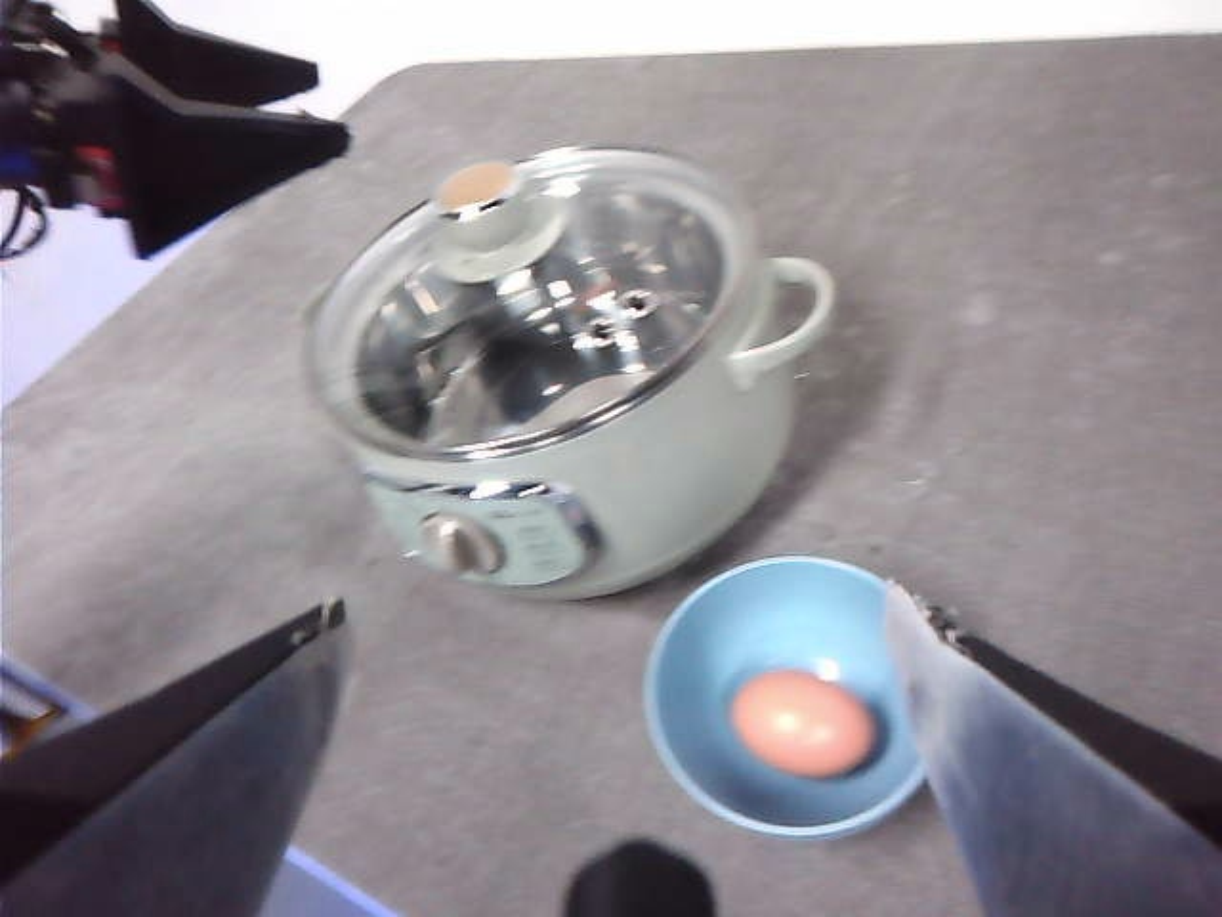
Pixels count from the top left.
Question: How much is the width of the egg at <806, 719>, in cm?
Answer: 4.0 cm.

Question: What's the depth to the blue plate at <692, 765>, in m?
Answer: 0.351 m.

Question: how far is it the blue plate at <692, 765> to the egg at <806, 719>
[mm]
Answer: 50 mm.

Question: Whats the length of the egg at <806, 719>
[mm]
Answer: 58 mm.

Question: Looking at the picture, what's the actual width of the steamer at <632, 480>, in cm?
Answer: 23.8 cm.

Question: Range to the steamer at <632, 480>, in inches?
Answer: 15.2 in.

